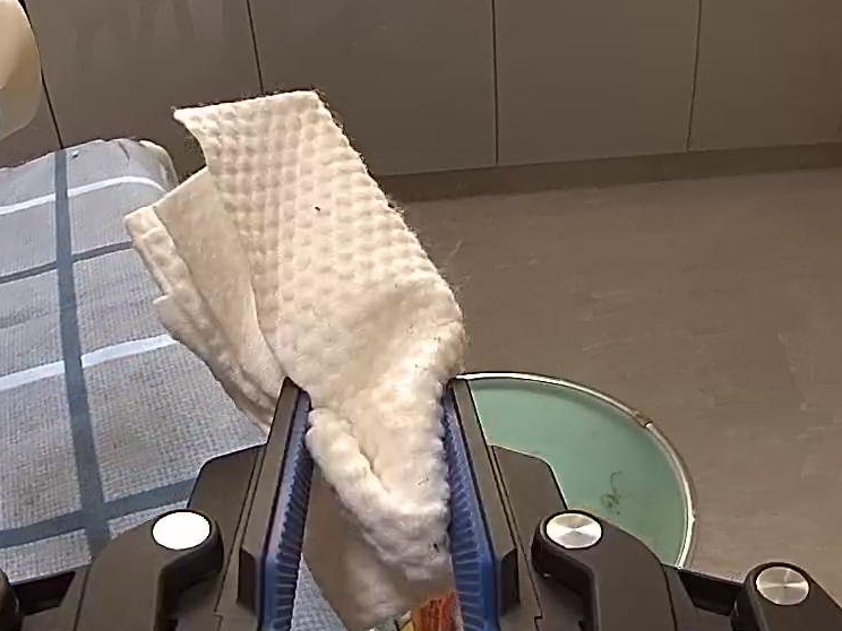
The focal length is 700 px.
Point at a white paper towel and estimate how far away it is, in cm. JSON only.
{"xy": [331, 275], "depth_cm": 12.7}
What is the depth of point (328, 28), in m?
1.188
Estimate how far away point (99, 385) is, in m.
0.325
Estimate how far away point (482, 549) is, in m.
0.075
